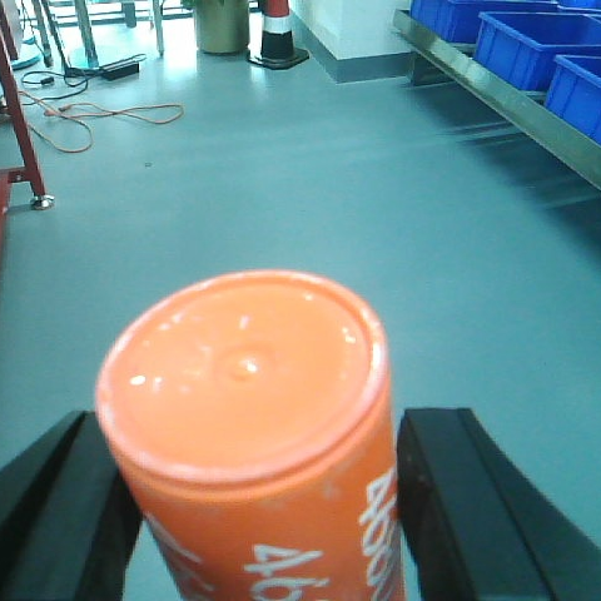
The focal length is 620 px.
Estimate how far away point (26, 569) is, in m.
0.086
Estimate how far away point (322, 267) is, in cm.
183.2
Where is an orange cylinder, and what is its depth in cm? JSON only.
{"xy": [244, 374], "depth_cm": 10.4}
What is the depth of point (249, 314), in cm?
11.2
